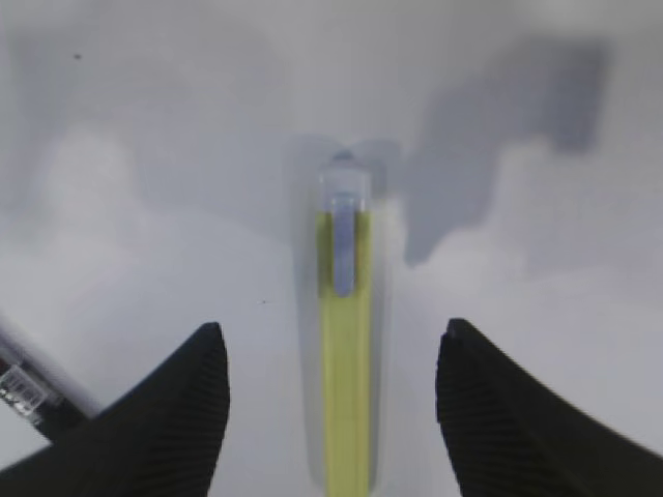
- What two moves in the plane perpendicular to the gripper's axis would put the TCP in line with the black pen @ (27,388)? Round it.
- 0.10 meters to the left, then 0.04 meters down
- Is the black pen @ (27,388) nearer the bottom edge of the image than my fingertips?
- yes
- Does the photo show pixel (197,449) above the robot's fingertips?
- no
